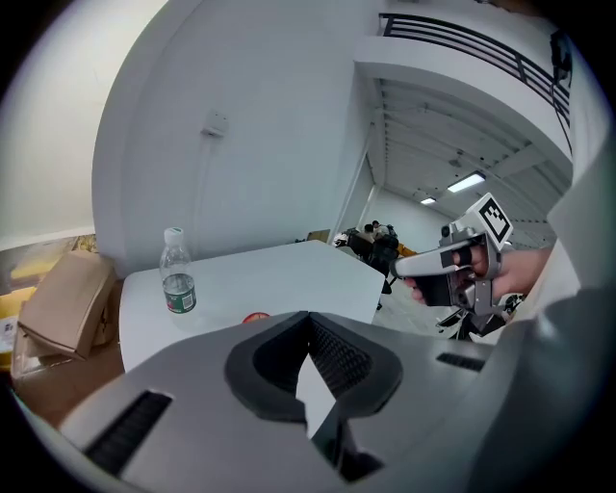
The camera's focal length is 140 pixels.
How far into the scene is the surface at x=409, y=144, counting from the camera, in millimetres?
2060 millimetres
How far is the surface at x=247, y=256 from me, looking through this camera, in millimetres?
598 millimetres
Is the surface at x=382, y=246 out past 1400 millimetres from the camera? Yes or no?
Yes
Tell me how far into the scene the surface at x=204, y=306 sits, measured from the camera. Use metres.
0.314 metres
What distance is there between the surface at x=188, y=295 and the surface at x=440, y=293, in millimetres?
418 millimetres
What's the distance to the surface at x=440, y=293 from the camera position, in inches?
6.3 inches
